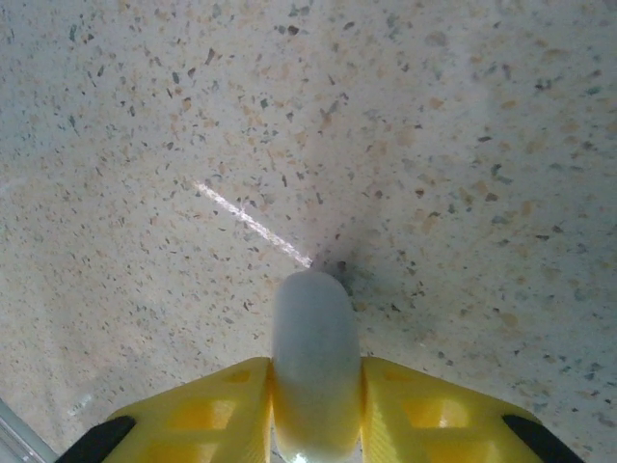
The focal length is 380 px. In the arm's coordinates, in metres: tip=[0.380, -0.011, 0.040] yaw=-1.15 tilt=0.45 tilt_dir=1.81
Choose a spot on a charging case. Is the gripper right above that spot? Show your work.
Charging case: at (310, 328)
Where the gripper would land: (315, 375)
Offset right in the image ≈ 0.000 m
Offset up in the image ≈ 0.015 m
Image right, in the arm's axes = (cos(yaw), sin(yaw)) = (cos(-1.15), sin(-1.15)) = (0.408, -0.913)
Image up, in the arm's axes = (-sin(yaw), cos(yaw)) = (0.913, 0.408)
Move = offset right × image right + offset up × image up = 0.000 × (0.408, -0.913) + 0.015 × (0.913, 0.408) = (0.014, 0.006) m
Goal = tip + move = (0.380, -0.011) + (0.014, 0.006) = (0.394, -0.005) m
Length of the move = √(0.014² + 0.006²) = 0.015 m
Lined up (within 0.02 m)? 0.015 < 0.02, so yes
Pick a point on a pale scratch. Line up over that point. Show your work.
Pale scratch: at (255, 227)
Where the gripper would land: (315, 375)
Offset right in the image ≈ -0.035 m
Offset up in the image ≈ 0.024 m
Image right, in the arm's axes = (cos(yaw), sin(yaw)) = (cos(-1.15), sin(-1.15)) = (0.408, -0.913)
Image up, in the arm's axes = (-sin(yaw), cos(yaw)) = (0.913, 0.408)
Move = offset right × image right + offset up × image up = -0.035 × (0.408, -0.913) + 0.024 × (0.913, 0.408) = (0.008, 0.042) m
Goal = tip + move = (0.380, -0.011) + (0.008, 0.042) = (0.388, 0.031) m
Length of the move = √(0.008² + 0.042²) = 0.043 m
Already lined up (within 0.02 m)? 0.043 ≥ 0.02, so no
